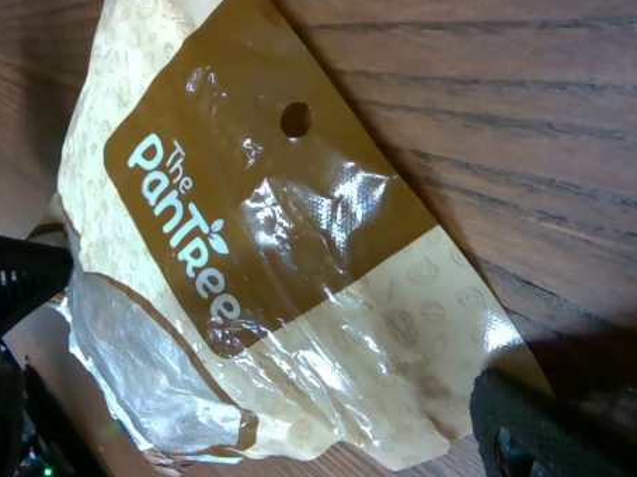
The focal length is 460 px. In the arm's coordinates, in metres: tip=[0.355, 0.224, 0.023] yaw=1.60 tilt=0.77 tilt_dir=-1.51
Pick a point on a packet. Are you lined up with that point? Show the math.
Packet: at (284, 313)
Spot straight below the gripper: (319, 342)
Error right in the picture ≈ -0.010 m
Error up in the picture ≈ 0.004 m
Picture right, in the arm's axes = (cos(yaw), sin(yaw)) = (cos(1.60), sin(1.60)) = (-0.029, 1.000)
Picture up, in the arm's axes = (-sin(yaw), cos(yaw)) = (-1.000, -0.029)
Move = error right × picture right + error up × picture up = -0.010 × (-0.029, 1.000) + 0.004 × (-1.000, -0.029) = (-0.004, -0.010) m
New position = tip + move = (0.355, 0.224) + (-0.004, -0.010) = (0.351, 0.214) m
Length of the move = √((-0.004)² + (-0.010)²) = 0.011 m
Lined up (within 0.02 m)? 0.011 < 0.02, so yes
